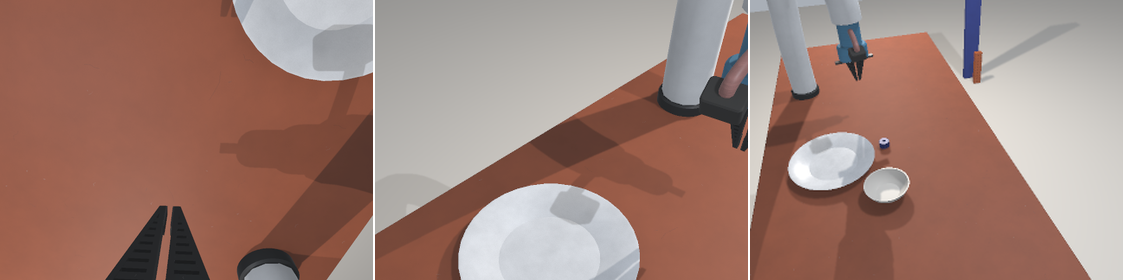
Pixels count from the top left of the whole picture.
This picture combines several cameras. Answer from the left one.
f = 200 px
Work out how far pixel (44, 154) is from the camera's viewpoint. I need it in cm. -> 25.1 cm
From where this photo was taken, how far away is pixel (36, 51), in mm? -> 208 mm
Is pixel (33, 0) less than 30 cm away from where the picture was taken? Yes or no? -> yes
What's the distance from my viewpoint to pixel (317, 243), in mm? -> 296 mm
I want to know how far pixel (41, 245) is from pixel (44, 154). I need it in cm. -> 16.1 cm
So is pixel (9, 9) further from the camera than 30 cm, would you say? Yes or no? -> no
